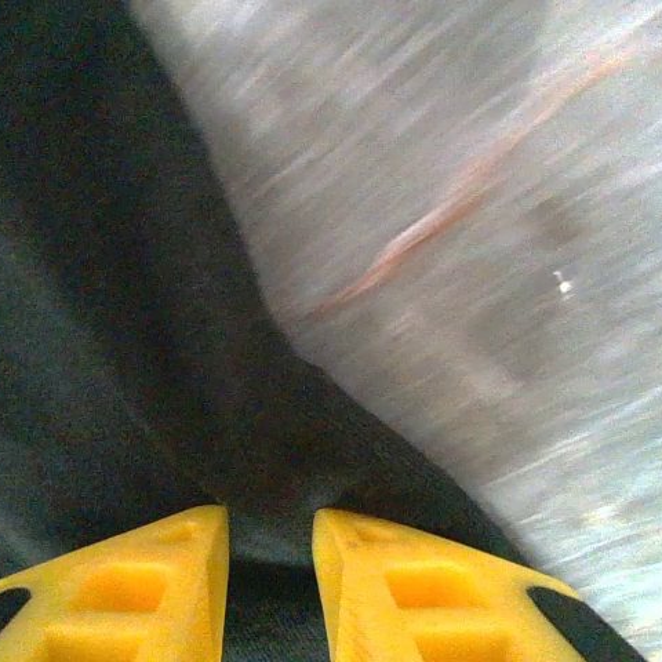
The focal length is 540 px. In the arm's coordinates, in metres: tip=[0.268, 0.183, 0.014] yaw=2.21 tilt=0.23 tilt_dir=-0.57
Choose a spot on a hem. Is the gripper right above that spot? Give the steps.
Hem: pixel (271, 469)
Spot straight below the gripper: (276, 529)
Gap right in the image ≈ 0.000 m
Gap up in the image ≈ 0.016 m
Image right, in the arm's axes = (cos(yaw), sin(yaw)) = (cos(2.21), sin(2.21)) = (-0.597, 0.803)
Image up, in the arm's axes = (-sin(yaw), cos(yaw)) = (-0.803, -0.597)
Move = gap right * image right + gap up * image up = 0.000 * (-0.597, 0.803) + 0.016 * (-0.803, -0.597) = (-0.013, -0.010) m
Target = tip + move = (0.268, 0.183) + (-0.013, -0.010) = (0.255, 0.173) m
Distance to move = sqrt((-0.013)^2 + (-0.010)^2) = 0.016 m
Lined up (within 0.02 m)? 0.016 < 0.02, so yes
